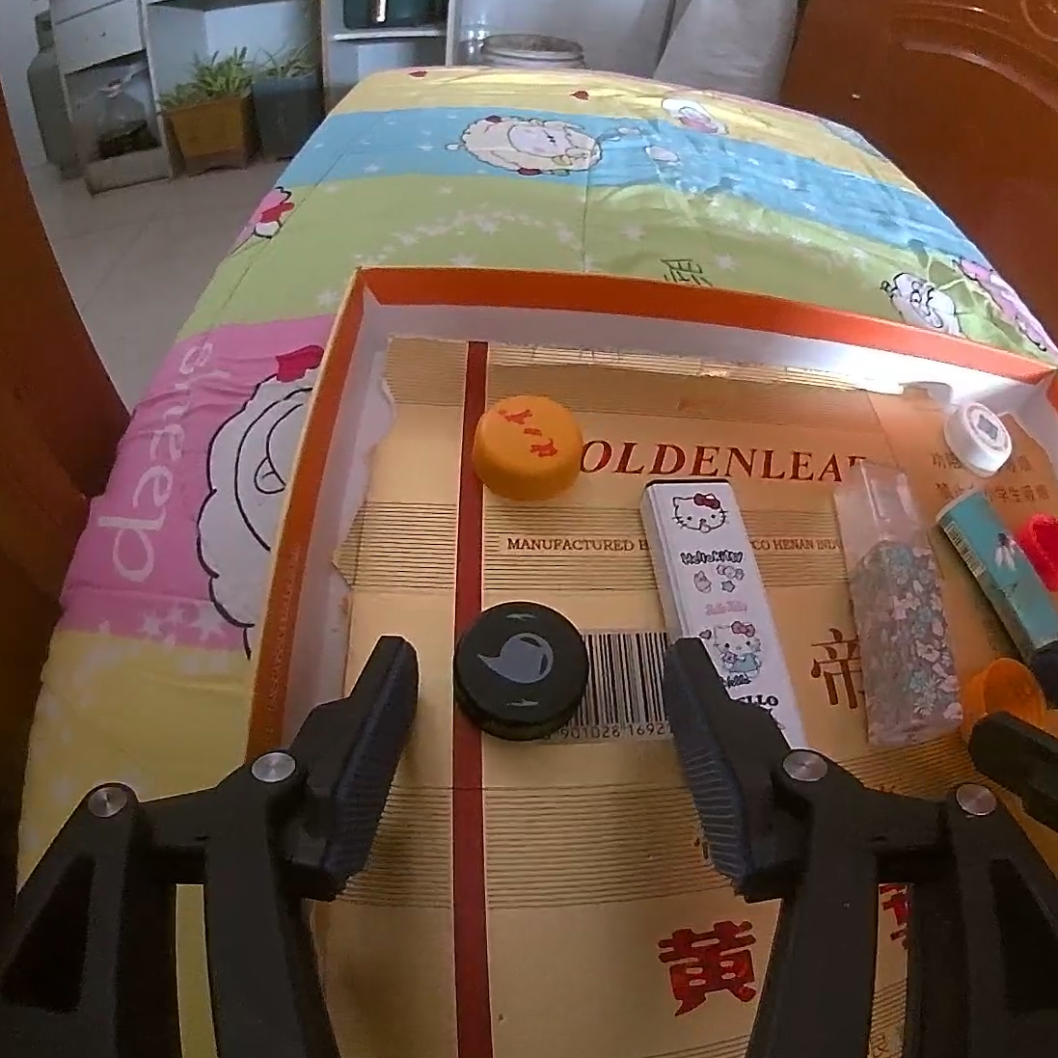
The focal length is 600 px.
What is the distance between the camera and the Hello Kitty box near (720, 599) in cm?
About 13.6 centimetres
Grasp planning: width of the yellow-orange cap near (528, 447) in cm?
About 2.9 centimetres
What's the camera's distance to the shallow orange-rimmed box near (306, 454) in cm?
About 12.6 centimetres
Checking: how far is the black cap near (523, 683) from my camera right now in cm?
About 12.0 centimetres
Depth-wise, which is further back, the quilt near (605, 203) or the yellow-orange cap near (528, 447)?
The quilt
